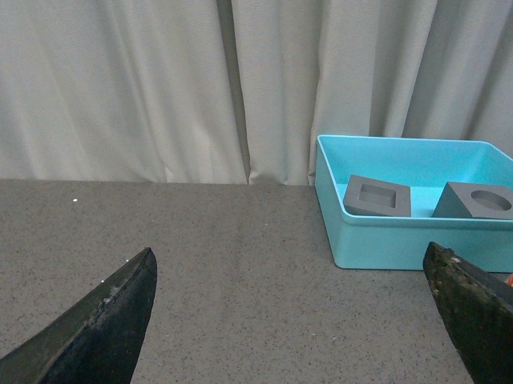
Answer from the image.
Along the gripper's pointing direction, the box at (364,242) lies ahead of the fingertips by 25.1 centimeters.
I need to move sideways to line up with the box at (364,242), and the move is 13.1 centimeters to the right.
